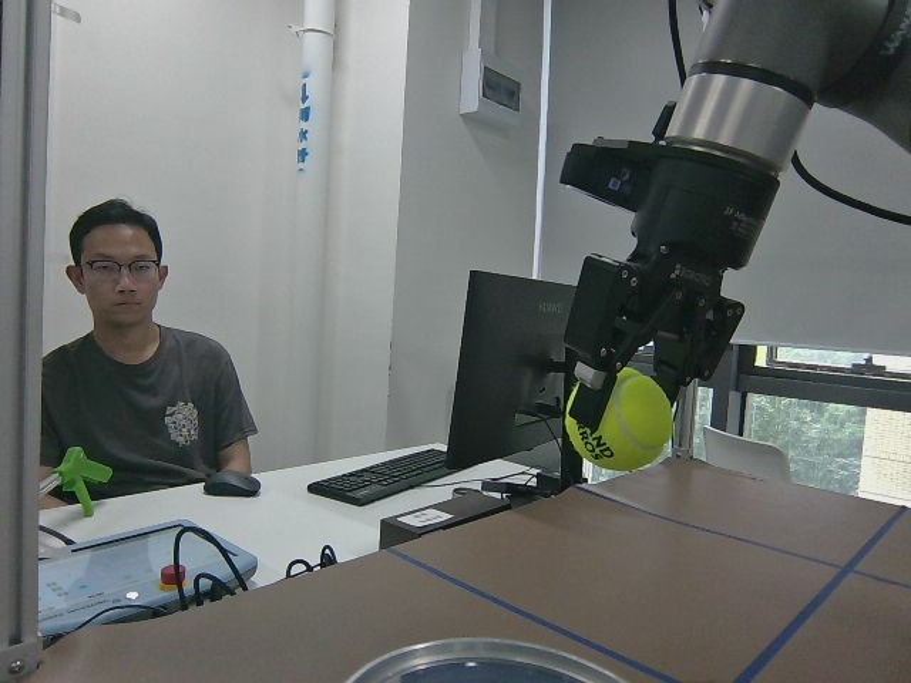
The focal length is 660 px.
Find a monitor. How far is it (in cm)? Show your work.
Location: (510, 377)
Opposite edges: (514, 453), (537, 281)
Apparent span = sqrt((537 - 514)^2 + (453 - 281)^2) = 174 px
True span: about 31.2 cm
Depth = focal length * true span / apparent span = 660 * 31.2 / 174 = 118.3 cm
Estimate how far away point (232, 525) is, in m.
1.098
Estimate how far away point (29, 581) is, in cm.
49.6
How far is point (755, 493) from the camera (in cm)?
112.3
